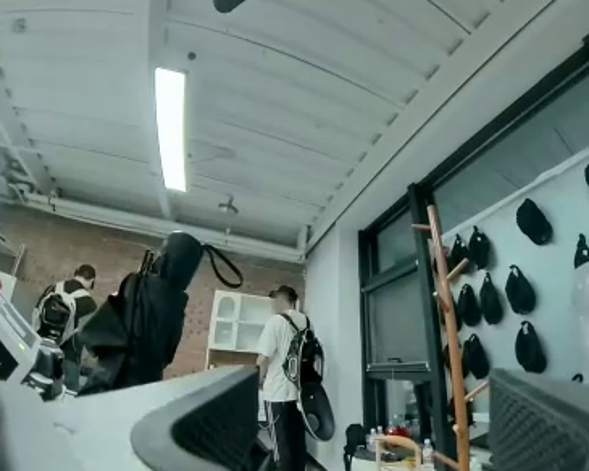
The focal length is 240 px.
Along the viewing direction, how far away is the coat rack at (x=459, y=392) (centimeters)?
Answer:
50.5
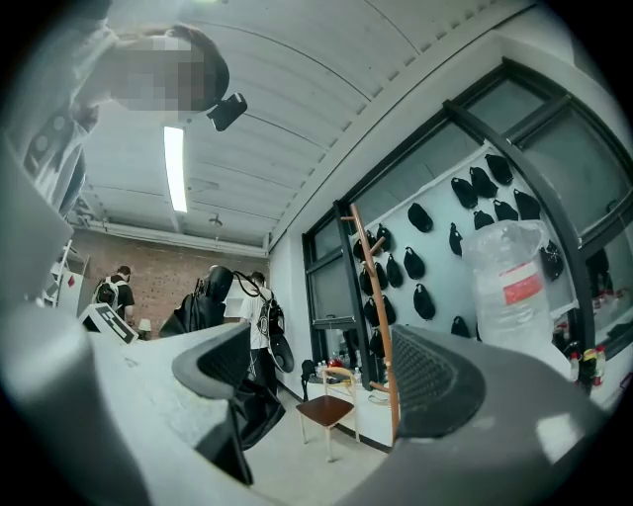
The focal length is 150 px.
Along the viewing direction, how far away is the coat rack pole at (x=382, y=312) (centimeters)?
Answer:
54.9
